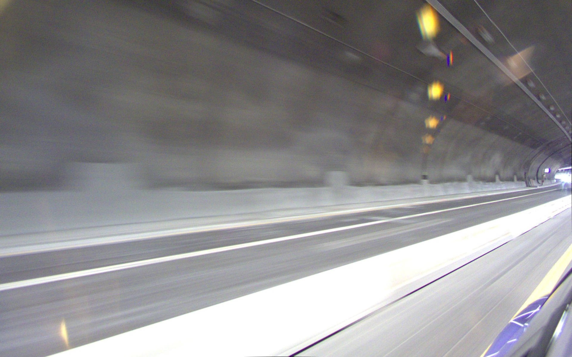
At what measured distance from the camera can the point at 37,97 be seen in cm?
700

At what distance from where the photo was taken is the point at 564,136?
42.9m

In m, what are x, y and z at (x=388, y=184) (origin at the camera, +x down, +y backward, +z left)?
(0.52, -17.53, -6.31)

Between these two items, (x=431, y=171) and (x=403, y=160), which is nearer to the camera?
(x=403, y=160)

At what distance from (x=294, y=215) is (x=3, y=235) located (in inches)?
308

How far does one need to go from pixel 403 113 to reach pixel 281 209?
30.8 feet

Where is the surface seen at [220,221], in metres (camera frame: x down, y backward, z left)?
(1.37, -9.06, 1.89)

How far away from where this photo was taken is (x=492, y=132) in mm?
26223

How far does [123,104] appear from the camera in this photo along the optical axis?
26.8 ft

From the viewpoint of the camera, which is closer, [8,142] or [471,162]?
[8,142]

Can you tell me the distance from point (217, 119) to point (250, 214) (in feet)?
11.1

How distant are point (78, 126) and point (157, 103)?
2.07 m

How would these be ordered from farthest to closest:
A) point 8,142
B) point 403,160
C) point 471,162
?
point 471,162 → point 403,160 → point 8,142

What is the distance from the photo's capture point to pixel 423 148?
20179 millimetres

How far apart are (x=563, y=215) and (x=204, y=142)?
1390 centimetres

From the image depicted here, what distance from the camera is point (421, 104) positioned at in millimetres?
16679

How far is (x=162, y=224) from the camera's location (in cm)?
833

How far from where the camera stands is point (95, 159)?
26.1ft

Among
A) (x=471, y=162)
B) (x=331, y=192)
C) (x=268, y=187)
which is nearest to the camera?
(x=268, y=187)

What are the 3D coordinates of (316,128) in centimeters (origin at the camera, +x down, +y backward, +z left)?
(-201, -1311, -151)

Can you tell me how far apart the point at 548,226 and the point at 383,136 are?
8.87 m

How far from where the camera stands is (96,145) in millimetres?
7951

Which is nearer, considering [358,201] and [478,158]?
[358,201]
